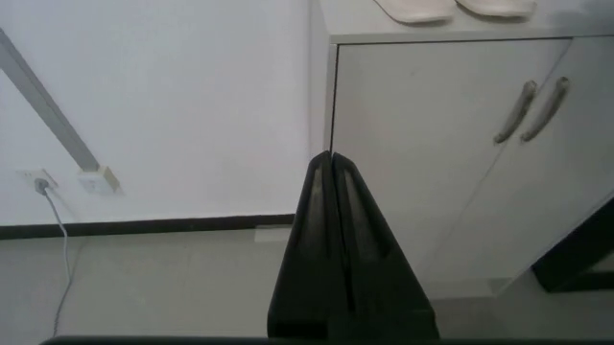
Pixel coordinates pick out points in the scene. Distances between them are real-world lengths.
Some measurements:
> how far apart the point at (271, 135) and the point at (447, 52)
Roughly 17.7 inches.
> The point at (142, 296) or the point at (447, 52), which one's closer?
The point at (447, 52) is closer to the camera.
> Check whether the distance from the camera to the point at (271, 135) is below 10 inches.
No
> The point at (575, 254) and the point at (69, 96): which is further from the camera?
The point at (575, 254) is more distant.
> From the camera, how far is the point at (95, 306)?
Somewhere near 31.9 inches.
> What is the depth value of the point at (611, 231)?
25.3 inches.
> Checking: how far is the point at (69, 96) from the point at (95, 306)?
It comes to 21.2 inches.
